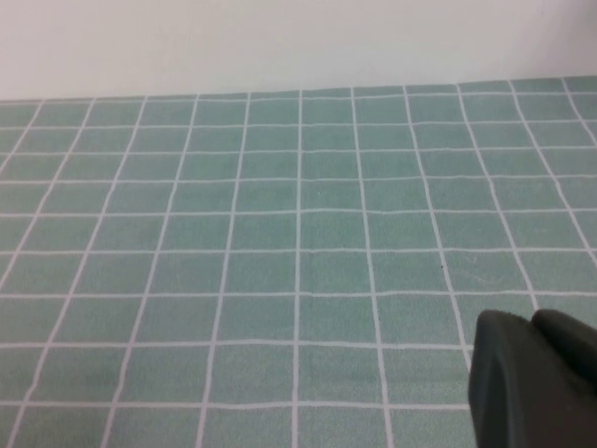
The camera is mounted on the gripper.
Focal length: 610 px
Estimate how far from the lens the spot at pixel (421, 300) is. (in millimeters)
376
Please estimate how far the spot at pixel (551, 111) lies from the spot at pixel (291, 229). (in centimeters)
27.0
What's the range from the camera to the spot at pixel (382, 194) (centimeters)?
45.3
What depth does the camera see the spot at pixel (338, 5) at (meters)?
0.512
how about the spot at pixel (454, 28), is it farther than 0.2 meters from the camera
yes
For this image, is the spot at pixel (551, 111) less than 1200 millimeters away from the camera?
yes
